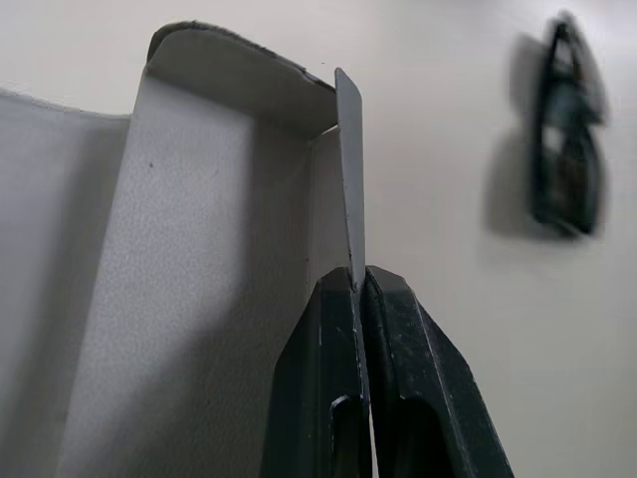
Point <97, 328> and point <272, 101>: which is further from the camera?

point <272, 101>

i need the depth for point <495, 154>
(in cm)

19.1 cm

Need depth of point <221, 116> from the camera. (in cm)

12.3 cm

Compute the norm of the vector from point <272, 101> to point <495, 154>. (in cm)

12.2 cm

Guess how far point <25, 374> is from the lens. (in cm)

8.6 cm

Camera distance of point <264, 316>? (in cm)

10.6 cm

Please determine how far apart point <264, 316> and point <221, 116> are. (in cm)

6.4 cm

I'd like the distance from the camera to point <298, 276>. (in cm)

11.5 cm

